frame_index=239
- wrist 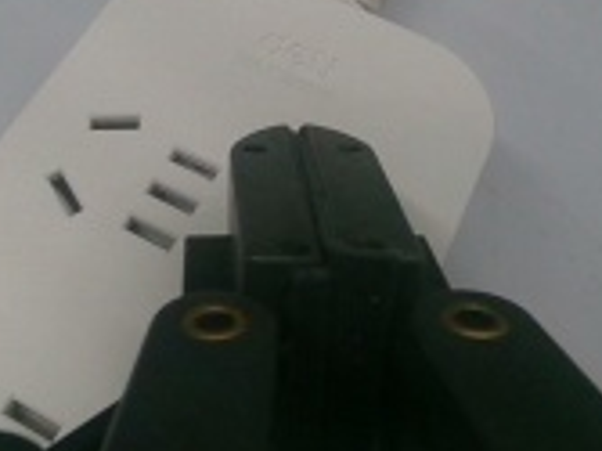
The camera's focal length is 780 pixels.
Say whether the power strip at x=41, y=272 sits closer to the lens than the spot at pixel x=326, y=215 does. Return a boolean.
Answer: false
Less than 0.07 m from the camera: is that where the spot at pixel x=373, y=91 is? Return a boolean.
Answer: false
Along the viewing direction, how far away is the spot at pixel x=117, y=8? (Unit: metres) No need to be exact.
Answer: 0.12 m
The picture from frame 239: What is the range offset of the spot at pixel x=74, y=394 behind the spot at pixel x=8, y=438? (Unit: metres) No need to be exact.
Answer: 0.04 m
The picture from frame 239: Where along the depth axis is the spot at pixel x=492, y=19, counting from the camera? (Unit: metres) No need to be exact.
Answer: 0.17 m
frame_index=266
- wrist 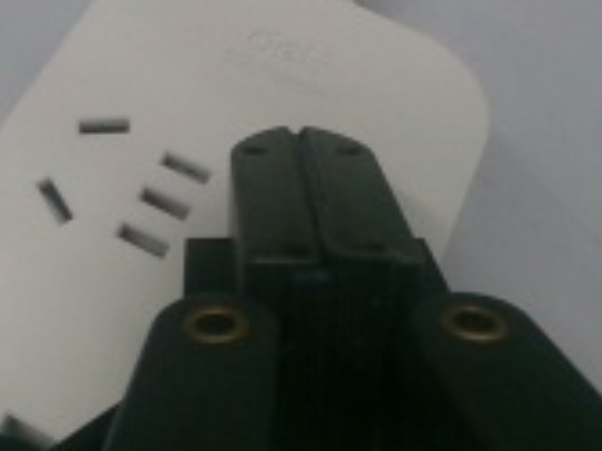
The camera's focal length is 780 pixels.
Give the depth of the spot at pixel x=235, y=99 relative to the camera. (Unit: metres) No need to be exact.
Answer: 0.12 m
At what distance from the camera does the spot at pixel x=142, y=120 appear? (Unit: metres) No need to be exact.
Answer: 0.11 m
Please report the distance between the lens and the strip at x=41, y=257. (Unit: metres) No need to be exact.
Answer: 0.10 m
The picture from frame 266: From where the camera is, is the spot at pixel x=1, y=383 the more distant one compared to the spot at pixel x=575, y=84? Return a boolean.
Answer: false
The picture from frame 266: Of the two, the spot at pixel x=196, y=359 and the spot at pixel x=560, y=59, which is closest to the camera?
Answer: the spot at pixel x=196, y=359
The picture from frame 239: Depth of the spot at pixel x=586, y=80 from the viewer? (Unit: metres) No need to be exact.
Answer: 0.17 m
